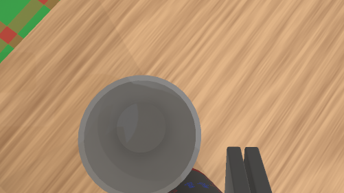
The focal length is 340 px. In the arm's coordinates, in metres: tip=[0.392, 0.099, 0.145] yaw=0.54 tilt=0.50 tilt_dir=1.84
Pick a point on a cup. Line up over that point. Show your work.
Cup: pixel (139, 137)
Going straight down, the gripper lands at: (186, 139)
Offset right in the image: about -0.029 m
Offset up in the image: about -0.005 m
Image right, in the arm's axes = (cos(yaw), sin(yaw)) = (cos(0.54), sin(0.54)) = (0.858, 0.514)
Image up, in the arm's axes = (-sin(yaw), cos(yaw)) = (-0.514, 0.858)
Move = offset right * image right + offset up * image up = -0.029 * (0.858, 0.514) + (-0.005) * (-0.514, 0.858) = (-0.022, -0.019) m
New position = tip + move = (0.392, 0.099) + (-0.022, -0.019) = (0.370, 0.080) m
Length of the move = sqrt((-0.022)^2 + (-0.019)^2) = 0.029 m
Lined up before the move (within 0.02 m)? 0.029 >= 0.02, so no
